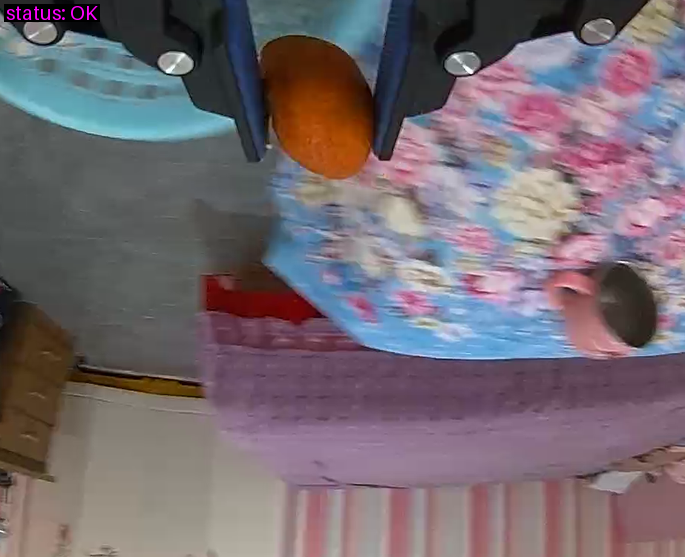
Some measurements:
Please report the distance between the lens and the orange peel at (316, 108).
0.11 m
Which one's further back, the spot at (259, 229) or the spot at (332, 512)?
the spot at (332, 512)
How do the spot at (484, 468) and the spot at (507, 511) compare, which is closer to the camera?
the spot at (484, 468)
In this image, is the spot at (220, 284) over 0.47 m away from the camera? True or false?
true
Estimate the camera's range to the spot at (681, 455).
1.67 m
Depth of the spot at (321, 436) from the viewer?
1.03 m
